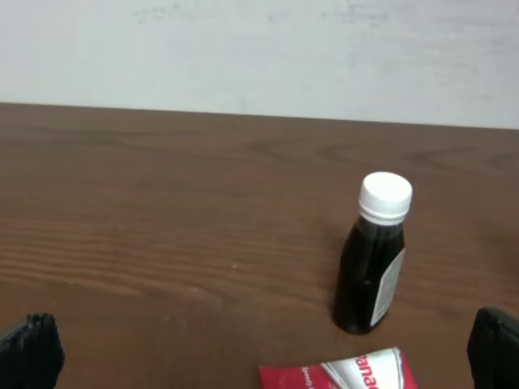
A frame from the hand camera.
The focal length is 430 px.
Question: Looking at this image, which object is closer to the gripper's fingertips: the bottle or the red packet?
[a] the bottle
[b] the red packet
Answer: b

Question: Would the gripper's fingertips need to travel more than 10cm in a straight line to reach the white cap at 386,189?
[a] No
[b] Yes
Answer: b

